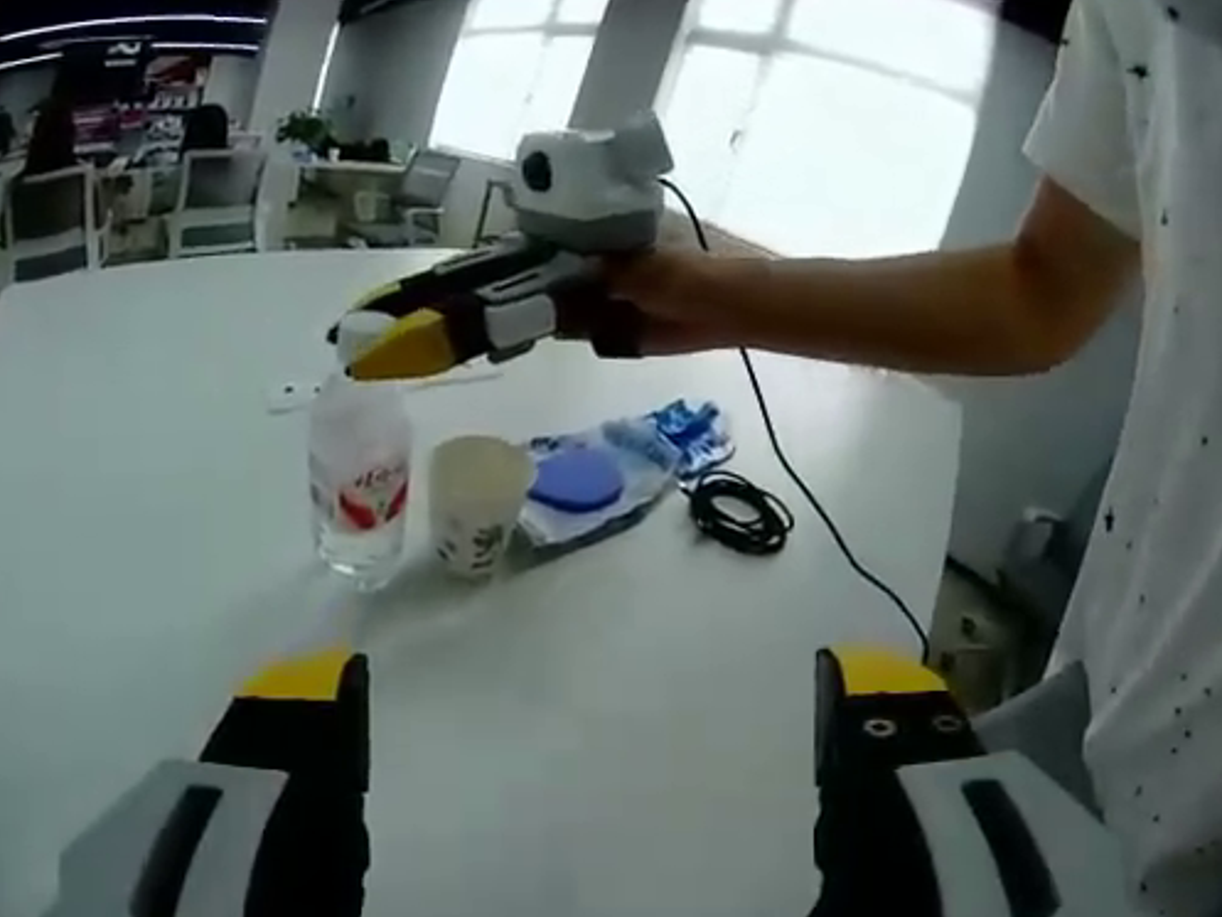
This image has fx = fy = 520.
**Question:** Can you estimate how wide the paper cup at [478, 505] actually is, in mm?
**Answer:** 58 millimeters

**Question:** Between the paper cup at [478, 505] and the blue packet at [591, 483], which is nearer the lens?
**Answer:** the paper cup

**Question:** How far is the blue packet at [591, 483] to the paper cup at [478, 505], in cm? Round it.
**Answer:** 17 centimeters

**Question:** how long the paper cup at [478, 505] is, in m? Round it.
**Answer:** 0.10 meters

